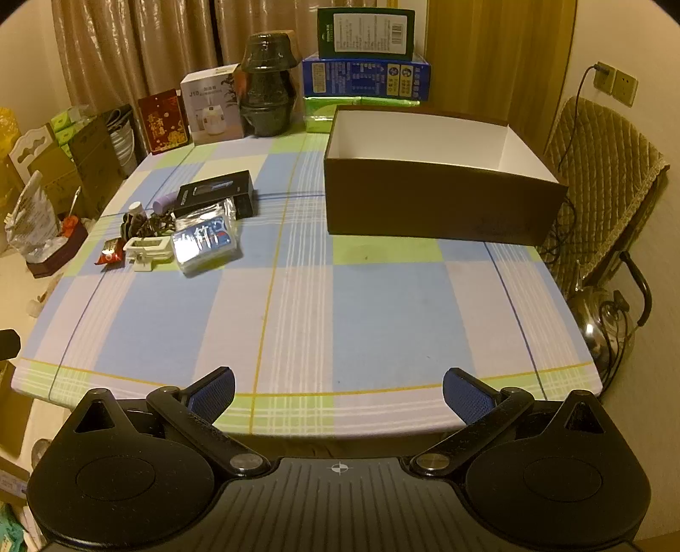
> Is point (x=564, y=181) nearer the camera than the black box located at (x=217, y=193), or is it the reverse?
Point (x=564, y=181).
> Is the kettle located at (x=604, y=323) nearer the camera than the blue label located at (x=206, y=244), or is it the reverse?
The blue label.
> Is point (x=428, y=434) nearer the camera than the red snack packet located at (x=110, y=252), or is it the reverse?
Point (x=428, y=434).
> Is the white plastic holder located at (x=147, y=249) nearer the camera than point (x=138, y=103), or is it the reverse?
The white plastic holder located at (x=147, y=249).
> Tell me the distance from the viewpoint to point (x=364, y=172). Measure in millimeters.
362 mm.
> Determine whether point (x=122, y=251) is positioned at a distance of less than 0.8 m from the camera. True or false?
True.
